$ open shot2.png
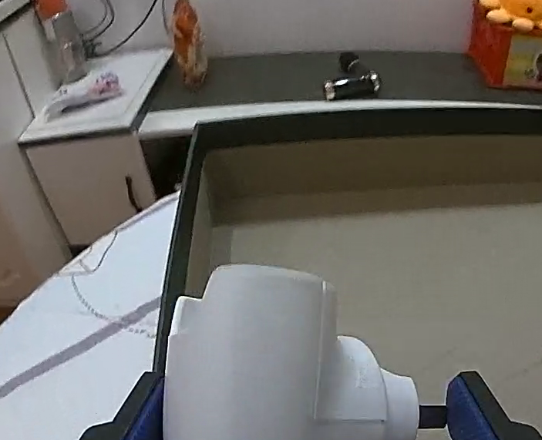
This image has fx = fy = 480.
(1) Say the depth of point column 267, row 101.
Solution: Close to 995 mm.
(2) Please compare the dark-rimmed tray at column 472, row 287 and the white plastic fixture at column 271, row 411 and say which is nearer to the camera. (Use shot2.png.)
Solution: The white plastic fixture sits closer.
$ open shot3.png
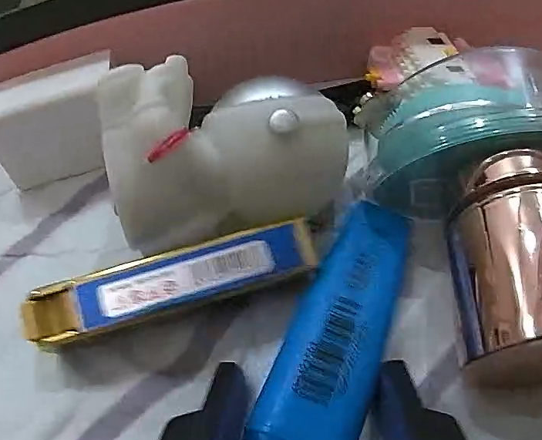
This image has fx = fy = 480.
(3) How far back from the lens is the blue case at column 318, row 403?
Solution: It's 100 mm away.
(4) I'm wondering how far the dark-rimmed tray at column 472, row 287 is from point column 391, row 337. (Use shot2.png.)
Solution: Somewhere around 52 mm.
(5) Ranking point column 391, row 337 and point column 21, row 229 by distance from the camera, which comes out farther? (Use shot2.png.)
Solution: Probably point column 21, row 229.
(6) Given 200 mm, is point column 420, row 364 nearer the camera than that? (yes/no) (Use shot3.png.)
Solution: yes
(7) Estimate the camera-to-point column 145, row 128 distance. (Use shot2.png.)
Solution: Looks like 971 mm.
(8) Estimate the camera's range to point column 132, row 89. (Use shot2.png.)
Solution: Roughly 1042 mm.
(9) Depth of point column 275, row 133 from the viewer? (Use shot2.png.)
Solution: 252 mm, roughly.
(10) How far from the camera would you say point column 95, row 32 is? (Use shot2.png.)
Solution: Roughly 1163 mm from the viewpoint.
